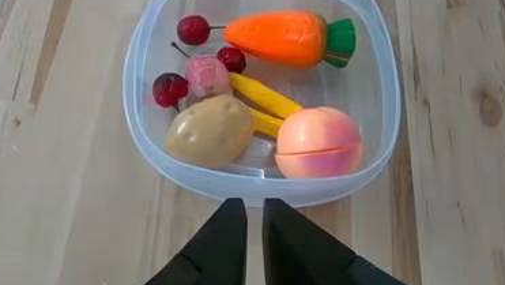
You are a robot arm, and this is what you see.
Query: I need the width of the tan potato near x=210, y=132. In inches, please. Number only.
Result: 1.9
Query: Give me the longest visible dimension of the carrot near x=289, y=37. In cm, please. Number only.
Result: 8.9
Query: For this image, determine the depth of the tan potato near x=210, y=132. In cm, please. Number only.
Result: 27.2
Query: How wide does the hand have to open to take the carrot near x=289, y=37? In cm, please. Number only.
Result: 3.7
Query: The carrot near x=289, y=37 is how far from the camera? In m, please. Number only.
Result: 0.303
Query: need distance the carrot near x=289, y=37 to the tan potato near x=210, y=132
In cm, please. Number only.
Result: 9.1
